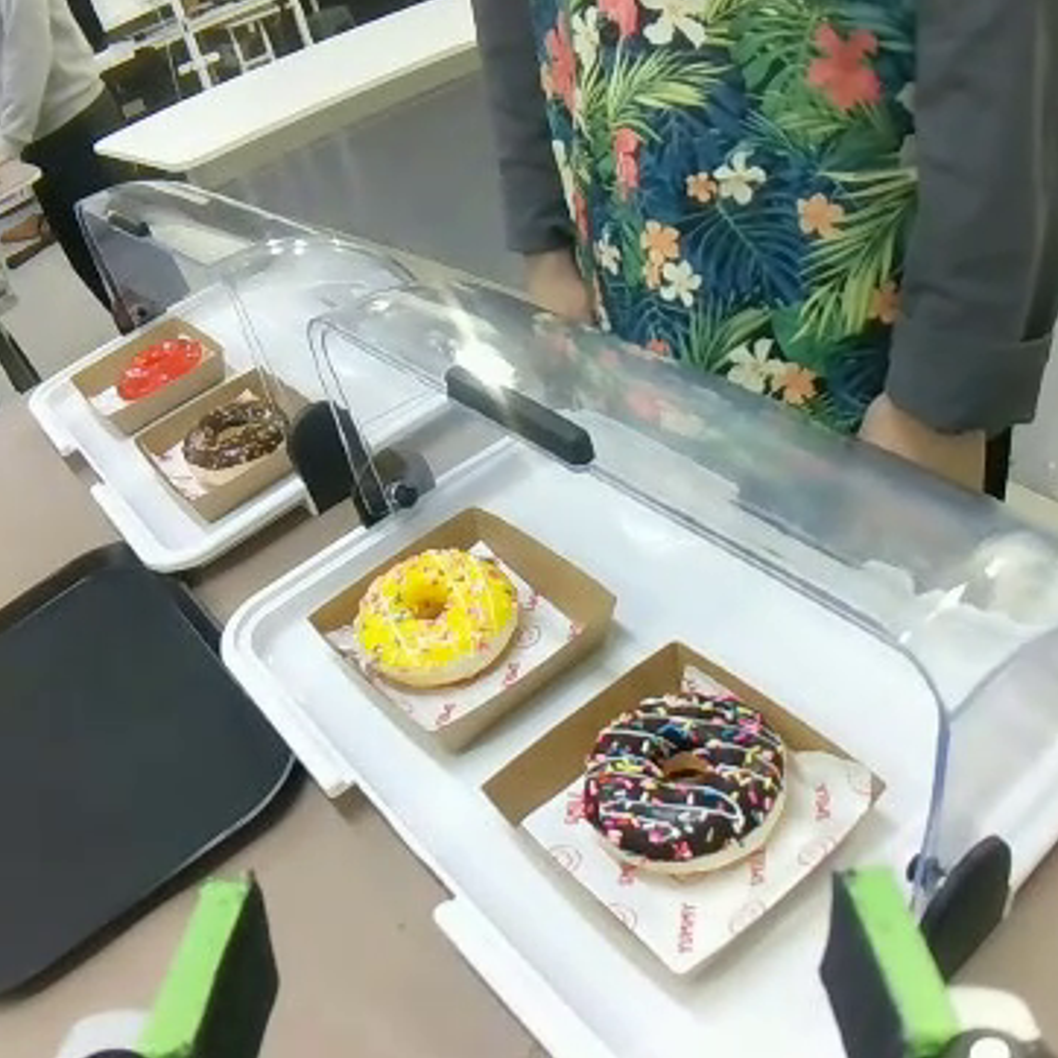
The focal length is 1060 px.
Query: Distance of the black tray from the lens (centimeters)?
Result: 64.1
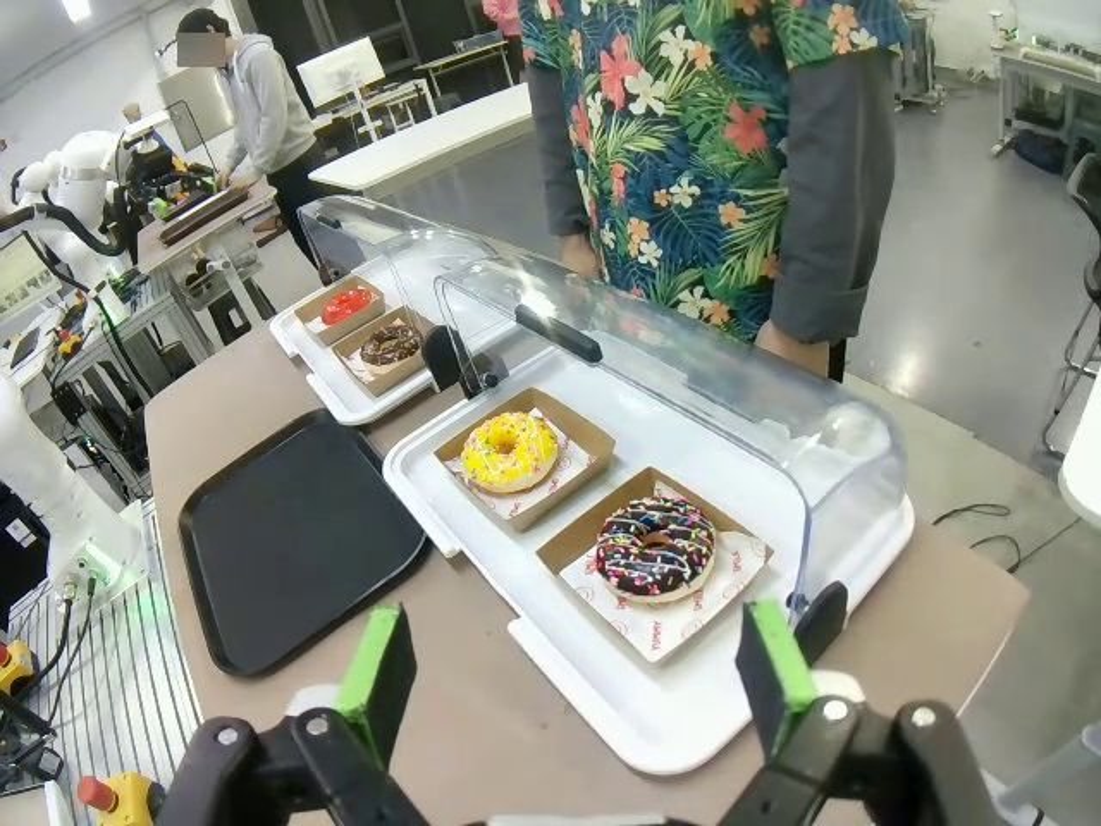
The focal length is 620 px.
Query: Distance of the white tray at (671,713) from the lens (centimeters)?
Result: 39.8
